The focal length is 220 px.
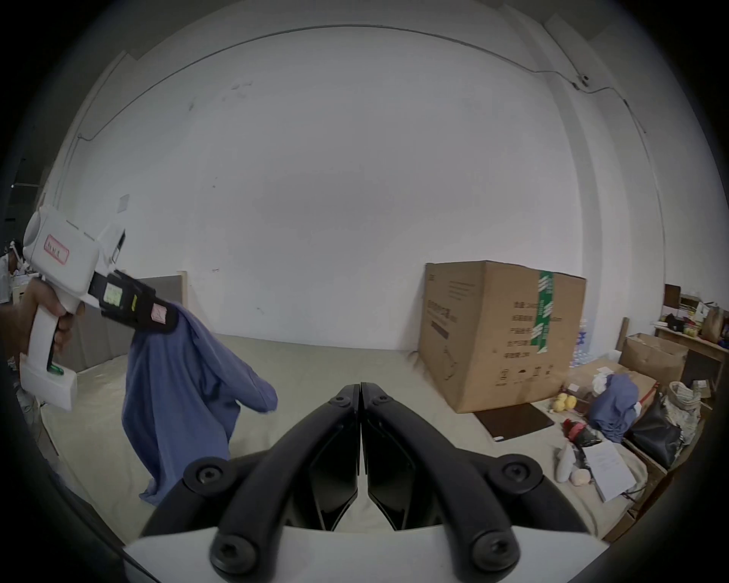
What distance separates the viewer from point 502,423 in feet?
1.691

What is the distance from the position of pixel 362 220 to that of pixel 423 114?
2.783 feet

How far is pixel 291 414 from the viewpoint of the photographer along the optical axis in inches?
21.75

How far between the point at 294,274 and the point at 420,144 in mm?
1066

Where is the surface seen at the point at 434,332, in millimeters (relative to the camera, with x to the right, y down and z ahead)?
(318, 184, 944)

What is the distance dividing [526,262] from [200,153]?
2367mm

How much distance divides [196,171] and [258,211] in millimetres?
667

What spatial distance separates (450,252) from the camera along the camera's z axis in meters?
1.149

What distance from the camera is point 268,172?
107.2 cm

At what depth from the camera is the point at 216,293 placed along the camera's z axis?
45.02 inches

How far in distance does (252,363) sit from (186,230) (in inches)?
41.18

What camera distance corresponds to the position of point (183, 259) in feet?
3.643

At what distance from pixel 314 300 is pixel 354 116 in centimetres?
115.2

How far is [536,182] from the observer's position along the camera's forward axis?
1085mm

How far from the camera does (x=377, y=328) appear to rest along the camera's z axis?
1.190 meters

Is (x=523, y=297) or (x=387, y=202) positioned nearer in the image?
(x=523, y=297)

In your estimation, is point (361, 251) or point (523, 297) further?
point (361, 251)

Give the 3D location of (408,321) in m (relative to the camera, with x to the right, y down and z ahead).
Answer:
(0.247, 0.166, 1.191)

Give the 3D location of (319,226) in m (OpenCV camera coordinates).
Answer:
(-0.242, -0.358, 1.119)

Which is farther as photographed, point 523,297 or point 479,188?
point 479,188

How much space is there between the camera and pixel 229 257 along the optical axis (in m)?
1.123
